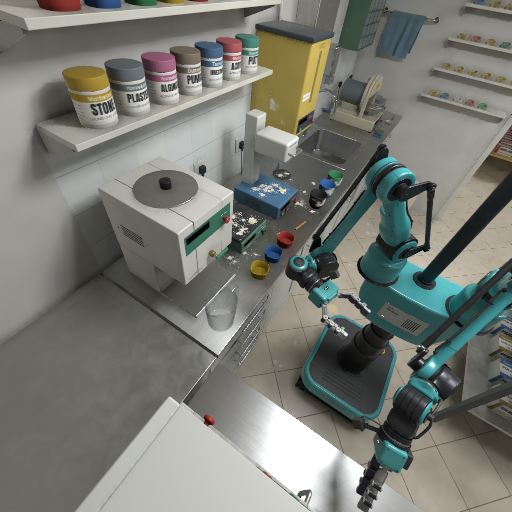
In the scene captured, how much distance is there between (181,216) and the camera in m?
0.799

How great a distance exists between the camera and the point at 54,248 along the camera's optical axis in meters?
0.945

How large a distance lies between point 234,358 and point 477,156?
113.81 inches

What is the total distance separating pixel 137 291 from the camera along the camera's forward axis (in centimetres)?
112.6

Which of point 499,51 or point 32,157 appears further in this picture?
point 499,51

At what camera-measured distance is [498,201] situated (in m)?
0.814

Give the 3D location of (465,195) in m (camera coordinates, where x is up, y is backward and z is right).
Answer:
(0.780, -3.576, 2.700)

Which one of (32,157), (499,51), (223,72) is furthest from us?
(499,51)

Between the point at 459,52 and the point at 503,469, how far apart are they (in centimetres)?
299.3

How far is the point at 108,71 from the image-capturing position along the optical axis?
2.408ft

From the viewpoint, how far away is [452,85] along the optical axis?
7.925 ft

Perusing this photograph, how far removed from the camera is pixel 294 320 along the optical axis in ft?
7.005

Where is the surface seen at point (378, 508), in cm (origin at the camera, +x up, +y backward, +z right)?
(-68.4, -75.2, 33.2)

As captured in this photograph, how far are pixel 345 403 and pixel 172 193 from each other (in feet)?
4.746

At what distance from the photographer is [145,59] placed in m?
0.798

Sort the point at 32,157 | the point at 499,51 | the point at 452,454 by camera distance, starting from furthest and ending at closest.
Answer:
the point at 499,51
the point at 452,454
the point at 32,157

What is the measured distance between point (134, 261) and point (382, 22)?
9.587 feet

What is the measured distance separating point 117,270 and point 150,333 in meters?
0.347

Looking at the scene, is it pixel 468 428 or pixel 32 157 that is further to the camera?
pixel 468 428

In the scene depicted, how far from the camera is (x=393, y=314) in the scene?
1.158m

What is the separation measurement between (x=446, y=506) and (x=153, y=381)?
173.6 cm

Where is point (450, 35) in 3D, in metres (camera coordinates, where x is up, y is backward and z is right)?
(1.783, -2.244, 1.572)

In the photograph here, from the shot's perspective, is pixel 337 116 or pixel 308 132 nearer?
pixel 308 132
